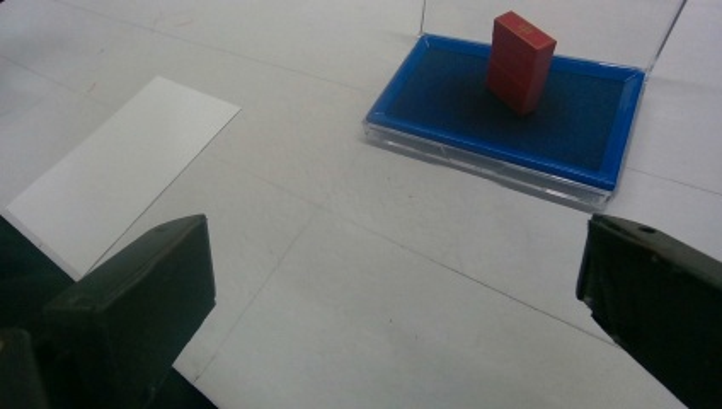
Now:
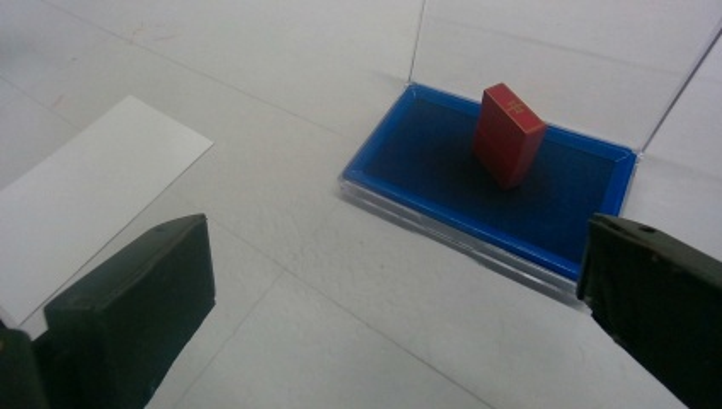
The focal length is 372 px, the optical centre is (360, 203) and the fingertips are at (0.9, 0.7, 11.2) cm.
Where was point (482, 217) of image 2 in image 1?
[502, 140]
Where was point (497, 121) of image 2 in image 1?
[508, 46]
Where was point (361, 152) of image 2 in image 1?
[382, 97]
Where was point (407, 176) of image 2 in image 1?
[427, 113]
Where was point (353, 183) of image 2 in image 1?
[376, 124]
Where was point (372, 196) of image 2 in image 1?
[395, 136]
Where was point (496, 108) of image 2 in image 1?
[507, 33]
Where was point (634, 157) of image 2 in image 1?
[642, 76]
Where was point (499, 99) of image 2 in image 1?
[509, 24]
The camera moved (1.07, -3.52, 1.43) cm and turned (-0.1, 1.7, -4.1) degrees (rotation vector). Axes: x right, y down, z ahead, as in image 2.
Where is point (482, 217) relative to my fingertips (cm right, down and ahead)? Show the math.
Match in image 1: (502, 140)
Lens distortion: small
Without the rotation = (502, 140) rotated by (0.1, -1.7, 4.1) degrees = (494, 150)
Disparity in y = 150 − 217 = -67 px
Pixels from centre = 150 − 203 = -53 px
Depth = (focal length × move down − pixels from centre × move ahead) / disparity = (372 × (-3.52) − (-53) × 1.43) / (-67) = (-1309.44 − (-75.79)) / (-67) = -1233.65 / (-67) = 18.4 cm
Right of the camera = (x − centre x) × depth / focal length = (482 − 360) × 18.4 / 372 = 6.0 cm
Down from the camera = (y − centre y) × depth / focal length = (217 − 203) × 18.4 / 372 = 0.7 cm
From the fingertips = (right, down, depth) − fingertips = (6.0, 0.7, 18.4) − (0.9, 0.7, 11.2) = (5.1, 0.0, 7.2) cm
If I closed now, would that point be between the fingertips? no
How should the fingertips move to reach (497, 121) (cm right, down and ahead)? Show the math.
Match in image 1: (508, 46)
Lens distortion: small
Without the rotation = (508, 46) rotated by (0.1, -1.7, 4.1) degrees = (506, 58)
Disparity in y = 58 − 121 = -63 px
Pixels from centre = 58 − 203 = -145 px
Depth = (focal length × move down − pixels from centre × move ahead) / disparity = (372 × (-3.52) − (-145) × 1.43) / (-63) = (-1309.44 − (-207.35)) / (-63) = -1102.09 / (-63) = 17.5 cm
Right of the camera = (x − centre x) × depth / focal length = (497 − 360) × 17.5 / 372 = 6.4 cm
Down from the camera = (y − centre y) × depth / focal length = (121 − 203) × 17.5 / 372 = -3.9 cm
From the fingertips = (right, down, depth) − fingertips = (6.4, -3.9, 17.5) − (0.9, 0.7, 11.2) = (5.5, -4.6, 6.3) cm
If I closed now, would that point be between the fingertips? no
